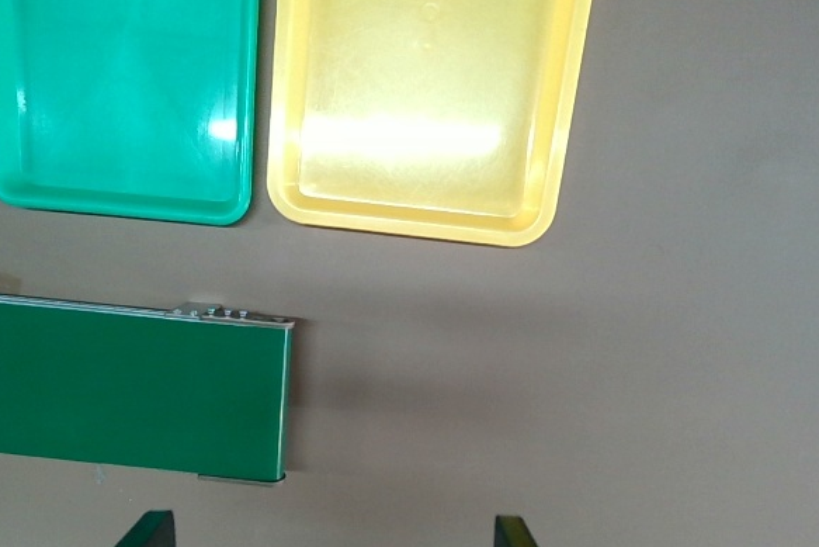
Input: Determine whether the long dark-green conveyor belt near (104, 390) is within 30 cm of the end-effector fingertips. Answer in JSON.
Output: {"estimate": false}
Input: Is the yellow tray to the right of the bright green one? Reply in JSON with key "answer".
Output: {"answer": "yes"}
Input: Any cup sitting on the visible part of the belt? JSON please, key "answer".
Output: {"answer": "no"}
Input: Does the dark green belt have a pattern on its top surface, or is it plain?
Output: The belt's top surface looks plain, with no pattern.
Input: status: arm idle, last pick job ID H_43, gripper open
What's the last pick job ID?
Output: The last pick job ID is H_43.
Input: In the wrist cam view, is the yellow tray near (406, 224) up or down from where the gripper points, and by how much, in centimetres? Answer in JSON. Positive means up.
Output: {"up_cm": 11.7}
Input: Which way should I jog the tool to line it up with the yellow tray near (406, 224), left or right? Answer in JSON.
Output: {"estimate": "right"}
